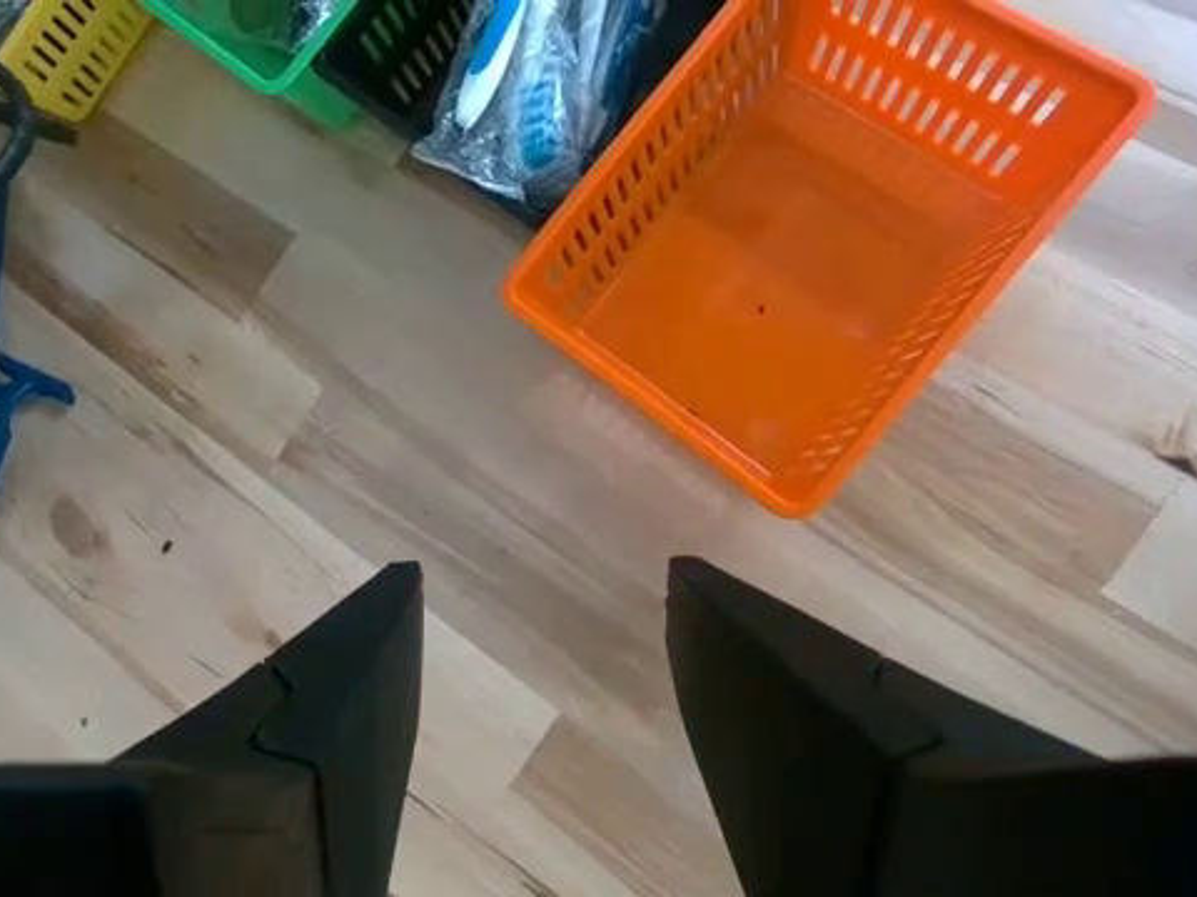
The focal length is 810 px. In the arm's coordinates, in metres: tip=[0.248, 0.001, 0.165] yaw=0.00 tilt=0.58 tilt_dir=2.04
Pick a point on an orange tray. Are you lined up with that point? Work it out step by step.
Orange tray: at (809, 213)
Where the gripper would land: (660, 578)
Error right in the picture ≈ 0.055 m
Error up in the picture ≈ 0.127 m
Picture right, in the arm's axes = (cos(yaw), sin(yaw)) = (cos(0.00), sin(0.00)) = (1.000, 0.000)
Picture up, in the arm's axes = (-sin(yaw), cos(yaw)) = (0.000, 1.000)
Move = error right × picture right + error up × picture up = 0.055 × (1.000, 0.000) + 0.127 × (0.000, 1.000) = (0.055, 0.127) m
Target = tip + move = (0.248, 0.001) + (0.055, 0.127) = (0.303, 0.128) m
Distance to move = √(0.055² + 0.127²) = 0.138 m
Lined up (within 0.02 m)? 0.138 ≥ 0.02, so no
